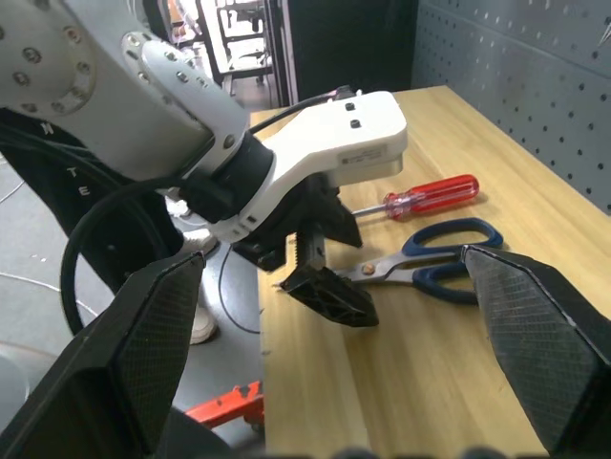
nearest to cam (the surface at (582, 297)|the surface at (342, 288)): The surface at (582, 297)
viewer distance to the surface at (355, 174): 19.3 cm
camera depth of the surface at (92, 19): 14.1 cm
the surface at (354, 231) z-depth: 27.9 cm
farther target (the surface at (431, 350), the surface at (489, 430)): The surface at (431, 350)
